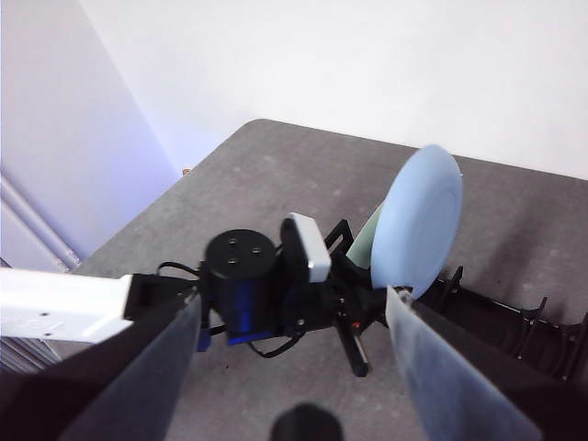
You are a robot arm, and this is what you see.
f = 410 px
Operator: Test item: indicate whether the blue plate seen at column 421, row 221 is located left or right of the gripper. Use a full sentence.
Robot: For alignment with the blue plate seen at column 421, row 221, the direction of travel is right.
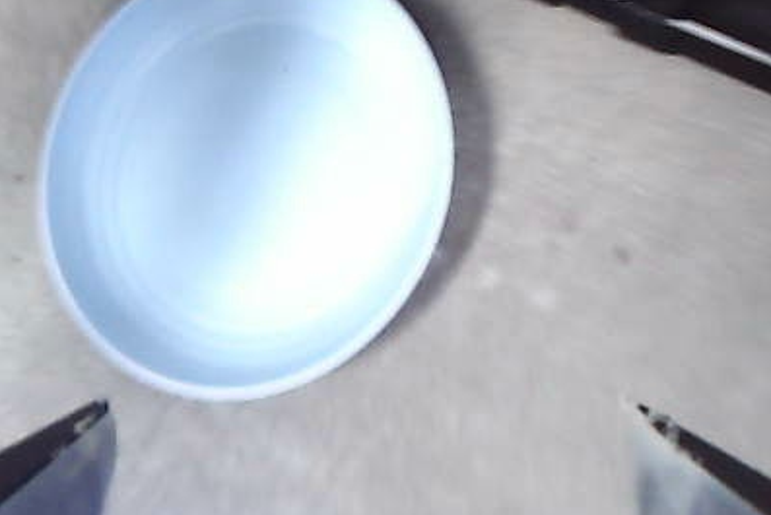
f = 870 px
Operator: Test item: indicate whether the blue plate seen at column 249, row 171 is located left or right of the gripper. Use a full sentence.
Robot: For alignment with the blue plate seen at column 249, row 171, the direction of travel is left.
